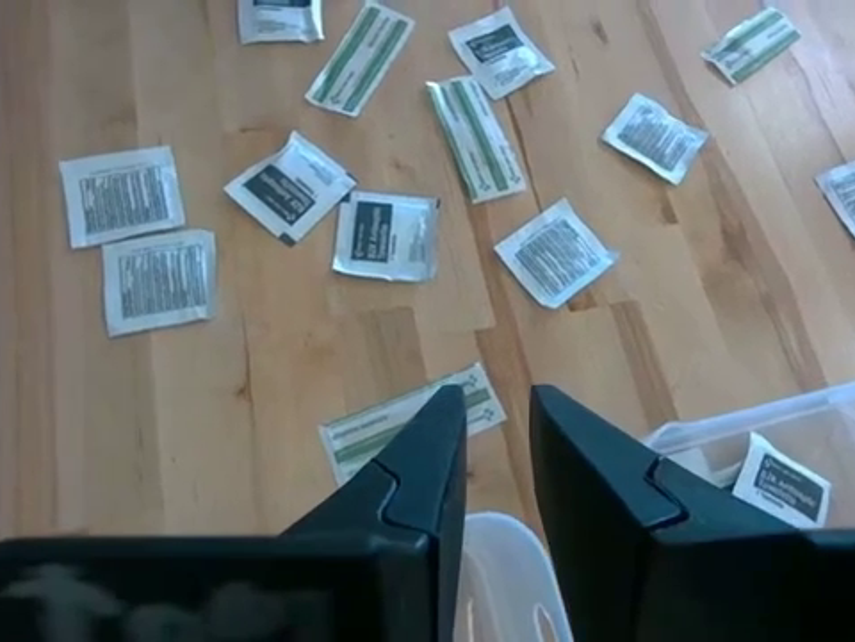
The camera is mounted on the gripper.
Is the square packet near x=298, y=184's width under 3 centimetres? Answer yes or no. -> no
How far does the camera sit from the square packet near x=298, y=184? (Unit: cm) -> ~32.8 centimetres
